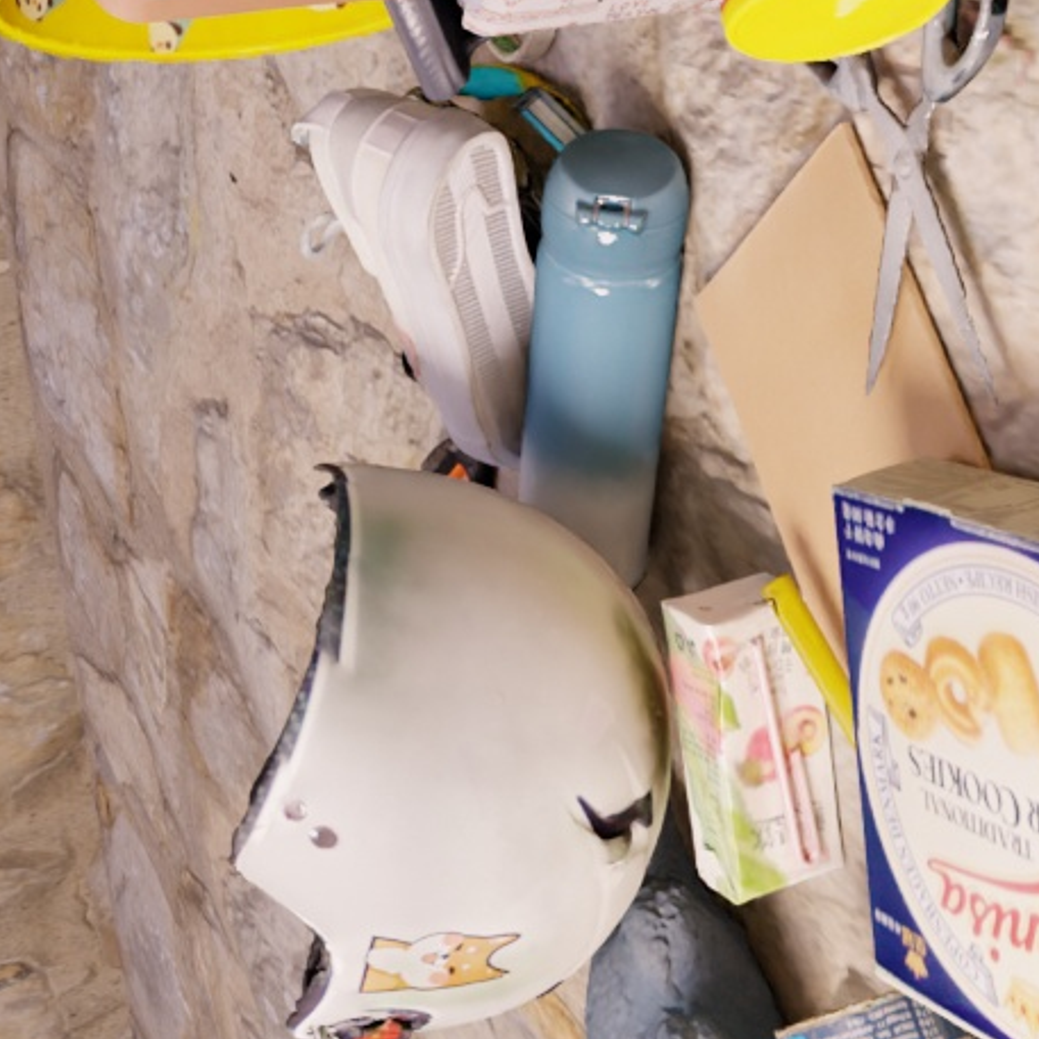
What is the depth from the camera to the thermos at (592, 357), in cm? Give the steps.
Edge pixels: (630, 129), (592, 549)
Physical span across the line of sight ≈ 18.5 cm
Span in the image = sqrt((630 - 592)^2 + (549 - 129)^2) = 422 px
Focal length ≈ 2090 px
Distance = focal length * physical span / span in the image = 2090 * 18.5 / 422 = 91.6 cm
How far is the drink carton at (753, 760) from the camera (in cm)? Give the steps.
Edge pixels: (732, 580), (784, 889)
Physical span across the line of sight ≈ 12.7 cm
Span in the image = sqrt((784 - 732)^2 + (889 - 580)^2) = 313 px
Distance = focal length * physical span / span in the image = 2090 * 12.7 / 313 = 84.8 cm
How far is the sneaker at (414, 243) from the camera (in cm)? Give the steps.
Edge pixels: (322, 97), (515, 469)
Physical span across the line of sight ≈ 18.5 cm
Span in the image = sqrt((515 - 322)^2 + (469 - 97)^2) = 419 px
Distance = focal length * physical span / span in the image = 2090 * 18.5 / 419 = 92.3 cm
